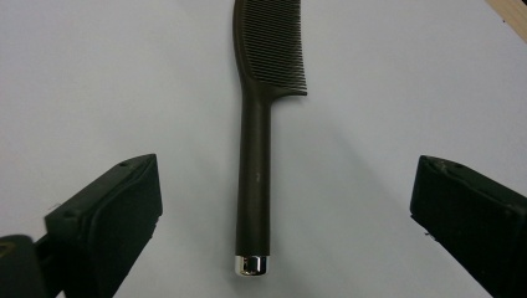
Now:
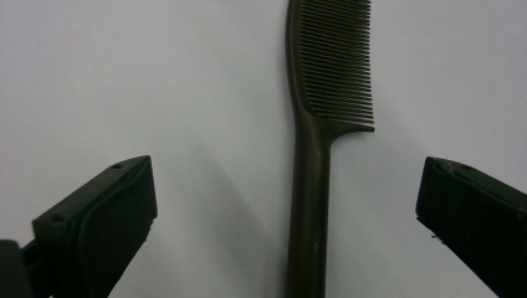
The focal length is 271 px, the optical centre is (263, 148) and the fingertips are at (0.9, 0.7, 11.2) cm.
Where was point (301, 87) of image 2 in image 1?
[245, 61]
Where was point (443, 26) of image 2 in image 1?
[358, 21]
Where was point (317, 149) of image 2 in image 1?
[257, 103]
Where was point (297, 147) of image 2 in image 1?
[243, 105]
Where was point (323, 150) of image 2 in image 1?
[263, 105]
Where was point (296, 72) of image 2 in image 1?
[241, 51]
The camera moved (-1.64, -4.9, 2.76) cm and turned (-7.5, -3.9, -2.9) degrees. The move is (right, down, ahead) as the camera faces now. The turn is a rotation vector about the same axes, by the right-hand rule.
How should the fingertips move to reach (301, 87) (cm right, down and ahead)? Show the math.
Same point in image 1: (245, 61)
Lens distortion: small
Corrected for the turn = (245, 61) rotated by (7.5, 3.9, 2.9) degrees = (269, 20)
Parallax in y = 20 - 87 = -67 px
Pixels from centre = 20 - 148 = -128 px
Depth = (focal length * move down - pixels from centre * move ahead) / parallax = (271 * (-4.9) - (-128) * 2.76) / (-67) = (-1327.9 - (-353.28)) / (-67) = -974.62 / (-67) = 14.5 cm
Right of the camera = (x - centre x) * depth / focal length = (301 - 263) * 14.5 / 271 = 2.0 cm
Down from the camera = (y - centre y) * depth / focal length = (87 - 148) * 14.5 / 271 = -3.3 cm
Offset = (right, down, depth) - fingertips = (2.0, -3.3, 14.5) - (0.9, 0.7, 11.2) = (1.1, -4.0, 3.3) cm
Is that point where the fingertips would close? no
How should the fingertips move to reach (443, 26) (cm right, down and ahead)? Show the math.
Same point in image 1: (358, 21)
Lens distortion: small
Corrected for the turn = (358, 21) rotated by (7.5, 3.9, 2.9) degrees = (395, -24)
Parallax in y = -24 - 26 = -50 px
Pixels from centre = -24 - 148 = -172 px
Depth = (focal length * move down - pixels from centre * move ahead) / parallax = (271 * (-4.9) - (-172) * 2.76) / (-50) = (-1327.9 - (-474.72)) / (-50) = -853.18 / (-50) = 17.1 cm
Right of the camera: about 11.5 cm
Down from the camera: about -7.8 cm
Offset = (right, down, depth) - fingertips = (11.5, -7.8, 17.1) - (0.9, 0.7, 11.2) = (10.6, -8.5, 5.9) cm
Is that point where the fingertips would close? no
